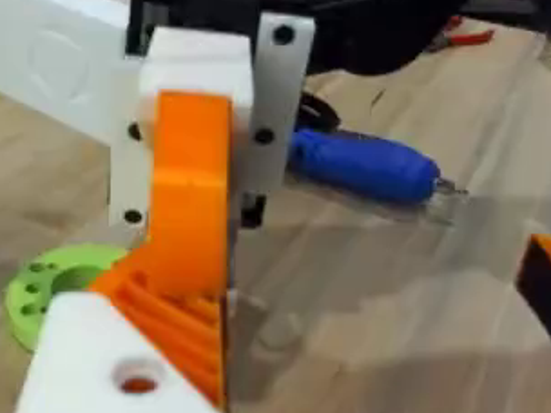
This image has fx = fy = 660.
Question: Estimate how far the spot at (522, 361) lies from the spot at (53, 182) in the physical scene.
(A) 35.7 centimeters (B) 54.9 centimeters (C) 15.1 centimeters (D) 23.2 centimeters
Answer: (A)

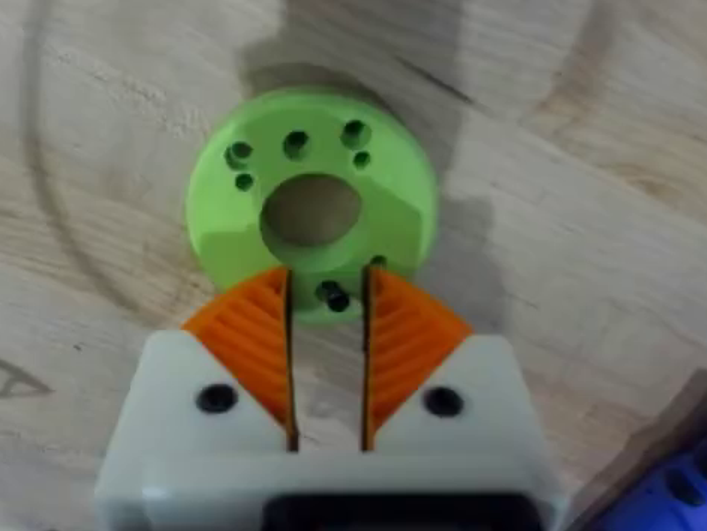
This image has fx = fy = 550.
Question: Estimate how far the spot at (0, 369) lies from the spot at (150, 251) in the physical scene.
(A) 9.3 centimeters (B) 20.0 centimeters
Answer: (A)

